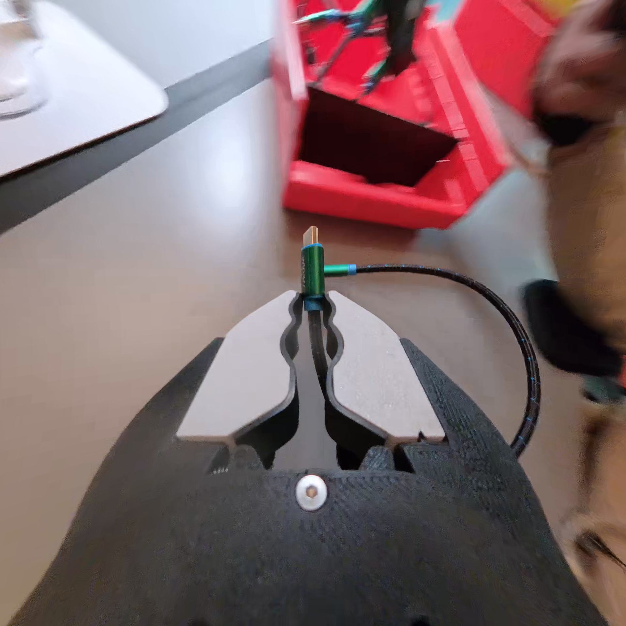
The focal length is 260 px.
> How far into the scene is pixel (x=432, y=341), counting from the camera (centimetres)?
Depth: 28 centimetres.
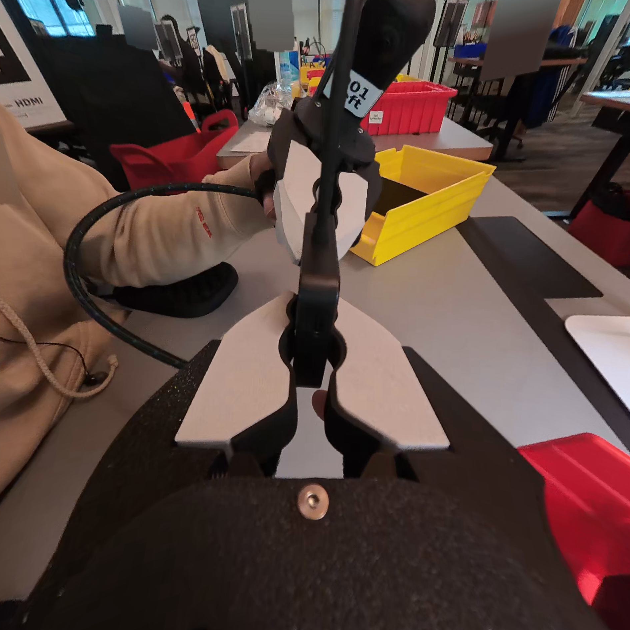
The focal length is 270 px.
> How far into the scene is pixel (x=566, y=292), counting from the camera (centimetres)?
Depth: 40 centimetres.
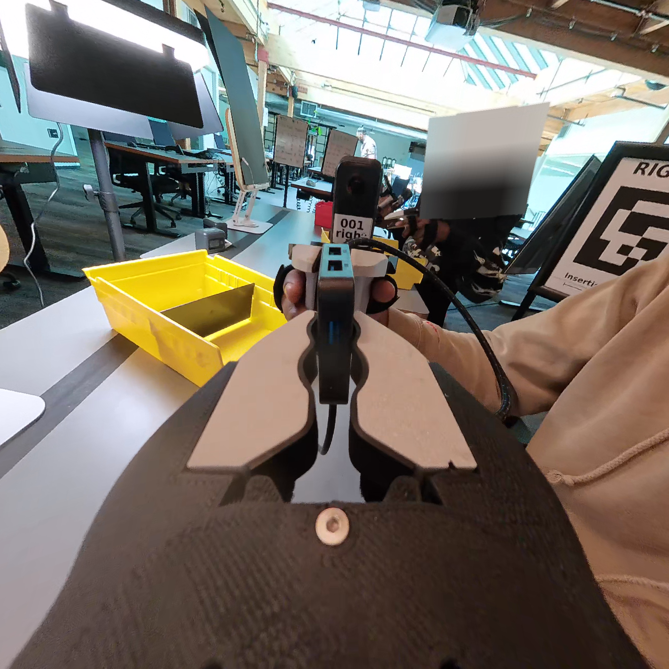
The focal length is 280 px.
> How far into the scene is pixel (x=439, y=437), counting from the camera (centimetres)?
Depth: 7 centimetres.
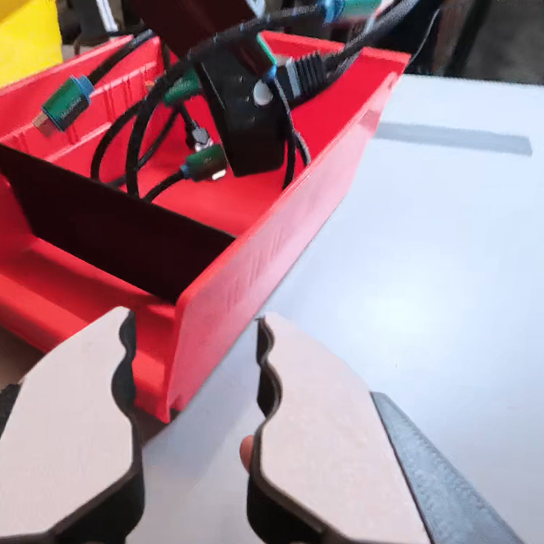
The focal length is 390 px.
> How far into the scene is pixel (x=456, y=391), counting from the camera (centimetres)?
Depth: 24 centimetres.
